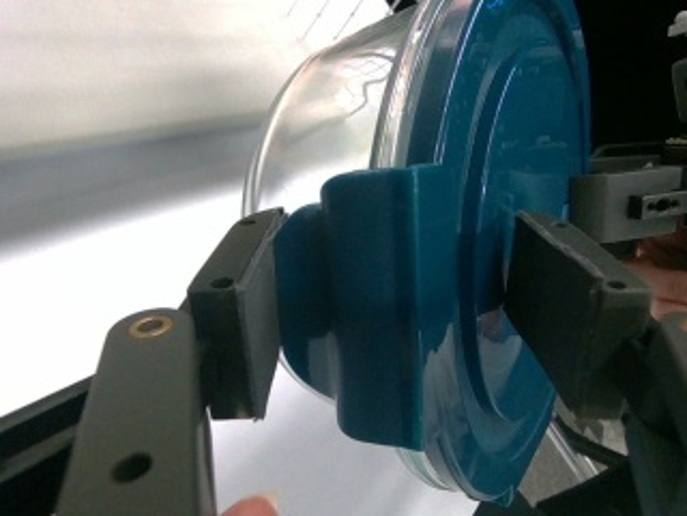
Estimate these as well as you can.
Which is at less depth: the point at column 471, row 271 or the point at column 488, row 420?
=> the point at column 471, row 271
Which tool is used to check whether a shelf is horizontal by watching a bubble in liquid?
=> A spirit level
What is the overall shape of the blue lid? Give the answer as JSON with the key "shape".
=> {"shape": "round"}
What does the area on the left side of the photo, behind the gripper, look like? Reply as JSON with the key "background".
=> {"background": "plain, bright white and grey"}
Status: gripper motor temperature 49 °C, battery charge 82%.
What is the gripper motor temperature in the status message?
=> 49 °C
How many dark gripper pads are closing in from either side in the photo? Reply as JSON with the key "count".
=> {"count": 2}
